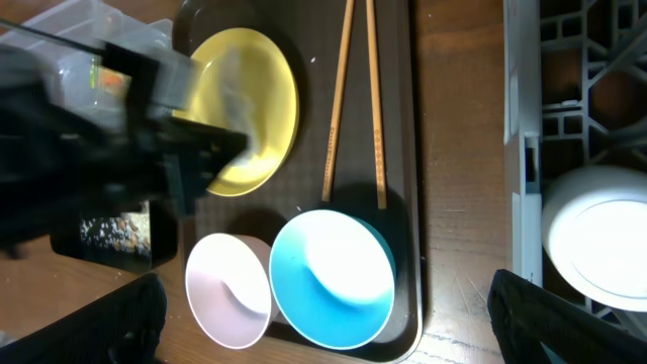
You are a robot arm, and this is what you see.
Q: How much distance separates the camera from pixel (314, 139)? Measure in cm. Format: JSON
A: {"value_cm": 33.4}
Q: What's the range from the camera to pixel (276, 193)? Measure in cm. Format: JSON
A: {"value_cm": 36.0}
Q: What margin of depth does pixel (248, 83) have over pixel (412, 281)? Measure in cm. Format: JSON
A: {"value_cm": 8.2}
